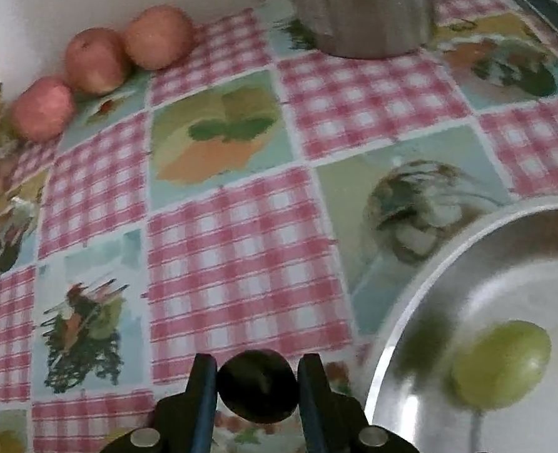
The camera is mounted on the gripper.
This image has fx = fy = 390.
Which has the larger depth value, pixel (x=47, y=357) or pixel (x=368, y=286)? -> Pixel (x=47, y=357).
I'd like to know the distance between pixel (x=387, y=25) and pixel (x=368, y=286). Answer in mm. No need to be exact. -> Around 205 millimetres.
What is the depth value of pixel (x=387, y=25)? Answer in mm. No need to be exact. -> Around 266 millimetres.
For this image, is the camera closer to pixel (x=392, y=20) or not, when compared with pixel (x=264, y=54)? Reply YES or NO. -> YES.
Tell me: pixel (x=45, y=180) or pixel (x=465, y=63), which is nearer the camera? -> Pixel (x=465, y=63).
Not the pixel distance, the real one: how far is pixel (x=45, y=180) from pixel (x=264, y=54)? Answer in mm. No need to be exact. -> Around 255 millimetres.
